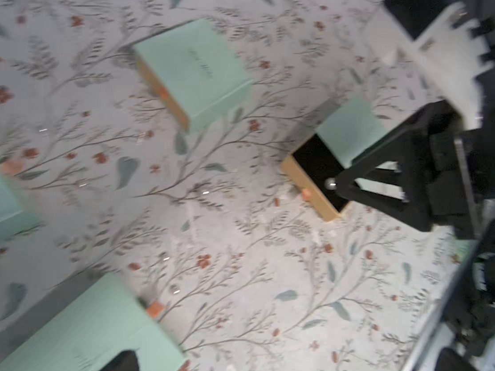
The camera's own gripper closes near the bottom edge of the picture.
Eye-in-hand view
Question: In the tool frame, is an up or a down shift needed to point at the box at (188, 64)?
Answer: up

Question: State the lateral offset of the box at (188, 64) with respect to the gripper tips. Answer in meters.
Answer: 0.101 meters left

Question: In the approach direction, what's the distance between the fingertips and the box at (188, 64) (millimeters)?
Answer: 278 millimeters

